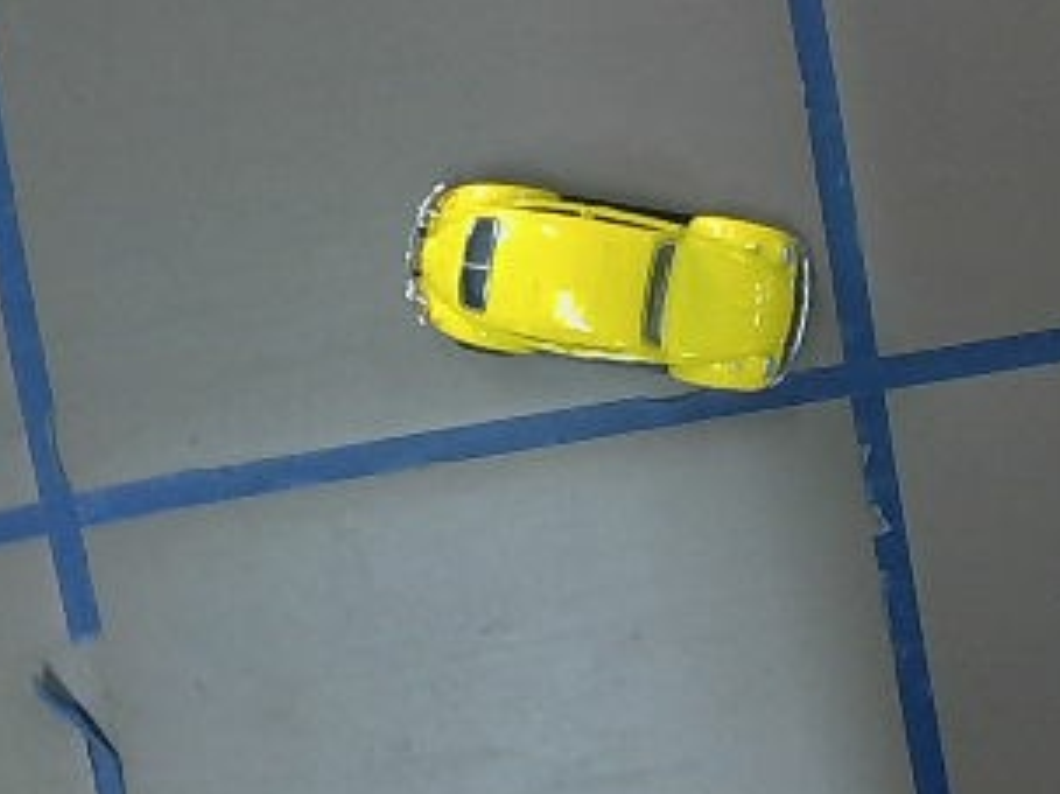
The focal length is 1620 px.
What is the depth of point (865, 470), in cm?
47.7
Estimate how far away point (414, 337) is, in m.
0.476
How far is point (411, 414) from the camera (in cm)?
47.7
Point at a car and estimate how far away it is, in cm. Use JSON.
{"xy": [610, 281], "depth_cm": 43.9}
